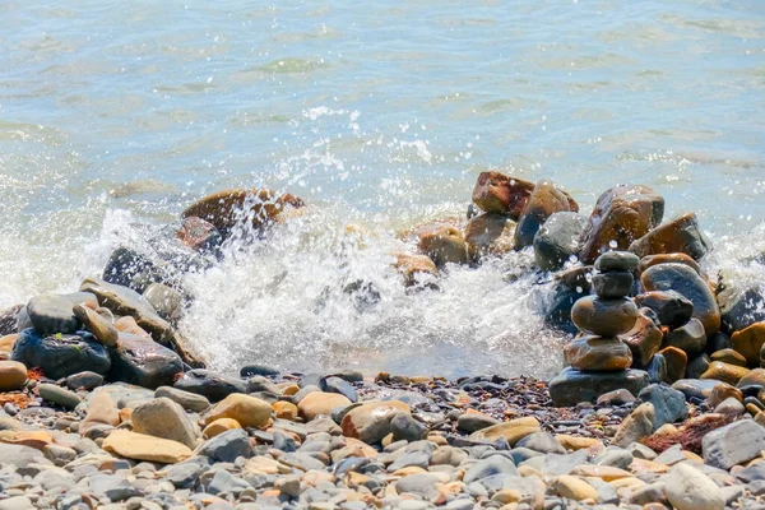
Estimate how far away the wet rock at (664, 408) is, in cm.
964.2
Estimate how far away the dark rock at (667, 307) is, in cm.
1228.5
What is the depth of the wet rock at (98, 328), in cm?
1064.8
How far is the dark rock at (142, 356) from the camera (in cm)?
1069.1
